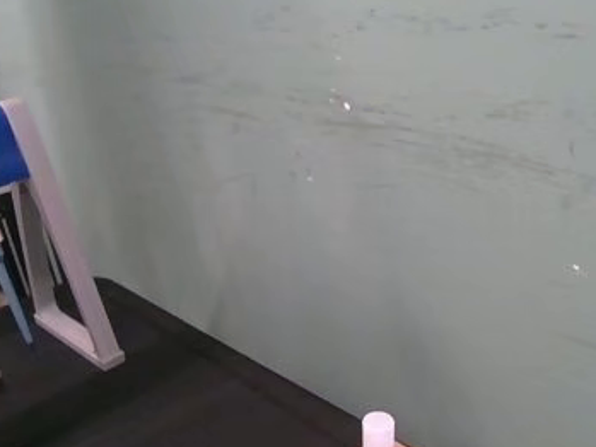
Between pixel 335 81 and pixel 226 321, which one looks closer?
pixel 335 81

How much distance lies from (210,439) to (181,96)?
69.1cm

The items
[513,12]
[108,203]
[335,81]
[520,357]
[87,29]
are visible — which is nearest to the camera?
[513,12]

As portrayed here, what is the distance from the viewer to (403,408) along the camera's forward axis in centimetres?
99.1

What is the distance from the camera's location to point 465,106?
2.410 ft

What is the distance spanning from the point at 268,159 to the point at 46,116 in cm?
79.4

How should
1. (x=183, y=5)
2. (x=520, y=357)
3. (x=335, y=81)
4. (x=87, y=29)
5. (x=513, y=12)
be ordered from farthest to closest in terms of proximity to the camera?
(x=87, y=29)
(x=183, y=5)
(x=335, y=81)
(x=520, y=357)
(x=513, y=12)

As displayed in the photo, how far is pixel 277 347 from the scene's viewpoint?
1.20 metres

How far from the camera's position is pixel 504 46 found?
67.7 cm

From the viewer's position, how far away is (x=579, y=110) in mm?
637

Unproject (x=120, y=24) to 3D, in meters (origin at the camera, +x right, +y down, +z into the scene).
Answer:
(-0.304, -0.340, 1.212)

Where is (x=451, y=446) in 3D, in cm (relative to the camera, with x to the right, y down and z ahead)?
(22.3, 32.3, 93.9)

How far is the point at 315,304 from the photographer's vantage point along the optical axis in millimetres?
1064

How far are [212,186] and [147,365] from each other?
507 millimetres

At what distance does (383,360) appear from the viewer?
987mm

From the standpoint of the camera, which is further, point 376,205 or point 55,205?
point 376,205

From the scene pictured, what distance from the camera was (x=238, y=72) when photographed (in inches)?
39.72

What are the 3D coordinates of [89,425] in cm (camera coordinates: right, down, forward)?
(-19.4, 18.9, 62.3)

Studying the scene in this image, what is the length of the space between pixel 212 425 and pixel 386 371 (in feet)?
1.44

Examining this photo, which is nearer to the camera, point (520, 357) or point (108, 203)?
point (520, 357)

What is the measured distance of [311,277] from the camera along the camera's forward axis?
104.8 cm

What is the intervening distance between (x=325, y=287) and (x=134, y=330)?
1.113 ft

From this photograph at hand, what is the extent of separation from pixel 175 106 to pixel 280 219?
287 mm
